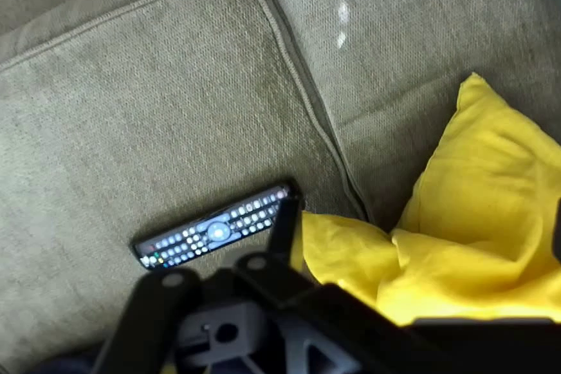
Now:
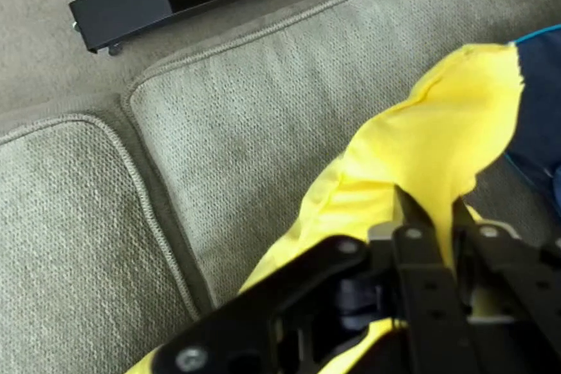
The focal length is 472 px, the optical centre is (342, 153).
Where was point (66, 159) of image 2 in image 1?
[222, 7]
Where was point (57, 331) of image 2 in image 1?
[226, 132]
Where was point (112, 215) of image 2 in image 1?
[259, 50]
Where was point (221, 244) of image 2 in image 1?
[336, 73]
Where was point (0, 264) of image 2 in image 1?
[185, 85]
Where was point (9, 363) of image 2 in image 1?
[197, 151]
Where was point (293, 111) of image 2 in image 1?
out of view
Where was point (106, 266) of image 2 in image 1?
[256, 88]
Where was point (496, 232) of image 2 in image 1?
on the gripper
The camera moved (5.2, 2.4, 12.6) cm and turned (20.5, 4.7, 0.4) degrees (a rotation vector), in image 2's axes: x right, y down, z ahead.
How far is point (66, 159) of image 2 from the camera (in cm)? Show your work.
In image 1: (222, 7)
Lens distortion: small
Without the rotation = (222, 7) rotated by (-20.5, -4.7, -0.4) degrees = (185, 180)
Shift in x = 185 - 66 = 119 px
Pixels from centre = 185 - 342 = -157 px
Depth = (focal length * move right - pixels from centre * move ahead) / shift = (472 * 5.2 - (-157) * 12.6) / 119 = (2454.4 - (-1978.2)) / 119 = 4432.6 / 119 = 37.2 cm
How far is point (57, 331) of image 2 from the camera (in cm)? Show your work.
In image 1: (226, 132)
Lens distortion: small
Without the rotation = (226, 132) rotated by (-20.5, -4.7, -0.4) degrees = (177, 309)
Shift in x = 177 - 57 = 120 px
Pixels from centre = 177 - 342 = -165 px
Depth = (focal length * move right - pixels from centre * move ahead) / shift = (472 * 5.2 - (-165) * 12.6) / 120 = (2454.4 - (-2079)) / 120 = 4533.4 / 120 = 37.8 cm
